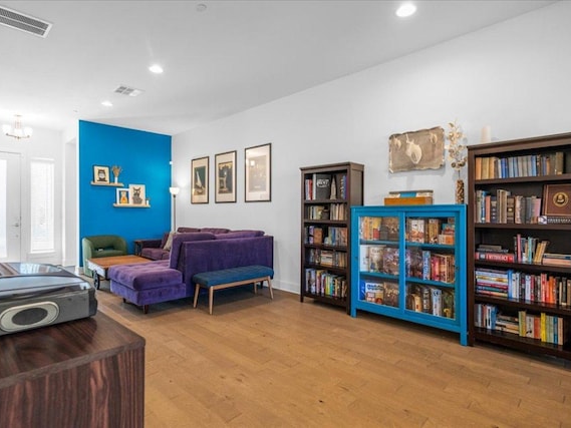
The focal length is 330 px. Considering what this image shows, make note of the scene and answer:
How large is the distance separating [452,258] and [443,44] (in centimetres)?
223

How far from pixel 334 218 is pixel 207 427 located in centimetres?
281

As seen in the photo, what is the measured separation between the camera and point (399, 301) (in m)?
3.44

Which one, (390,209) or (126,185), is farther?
(126,185)

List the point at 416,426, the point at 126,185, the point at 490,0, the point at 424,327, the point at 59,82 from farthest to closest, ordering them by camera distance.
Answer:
the point at 126,185 → the point at 59,82 → the point at 424,327 → the point at 490,0 → the point at 416,426

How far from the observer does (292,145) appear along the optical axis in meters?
4.92

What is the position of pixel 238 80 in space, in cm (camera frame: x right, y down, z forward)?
(-64, -180, 435)

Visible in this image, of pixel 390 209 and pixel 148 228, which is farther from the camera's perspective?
pixel 148 228

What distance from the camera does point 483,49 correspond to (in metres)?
3.24

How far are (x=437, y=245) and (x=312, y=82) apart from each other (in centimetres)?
270

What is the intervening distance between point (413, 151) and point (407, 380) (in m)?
2.35

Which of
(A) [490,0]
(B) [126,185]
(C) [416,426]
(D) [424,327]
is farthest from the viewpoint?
(B) [126,185]

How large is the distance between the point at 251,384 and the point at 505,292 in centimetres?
228

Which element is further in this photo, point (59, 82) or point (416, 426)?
point (59, 82)

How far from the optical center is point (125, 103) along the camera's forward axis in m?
5.14

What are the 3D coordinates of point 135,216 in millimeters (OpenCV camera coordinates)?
(-3134, 41, 6699)

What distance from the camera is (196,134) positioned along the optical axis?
676cm

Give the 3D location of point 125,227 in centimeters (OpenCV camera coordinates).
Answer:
(-326, 26, 653)

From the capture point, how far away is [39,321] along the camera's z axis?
83 cm

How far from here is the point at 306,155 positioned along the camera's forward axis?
15.6 feet

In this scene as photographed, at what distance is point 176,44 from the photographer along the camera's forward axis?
3386 millimetres

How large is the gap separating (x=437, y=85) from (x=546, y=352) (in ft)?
8.72

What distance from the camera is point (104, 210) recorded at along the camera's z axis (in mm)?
6227
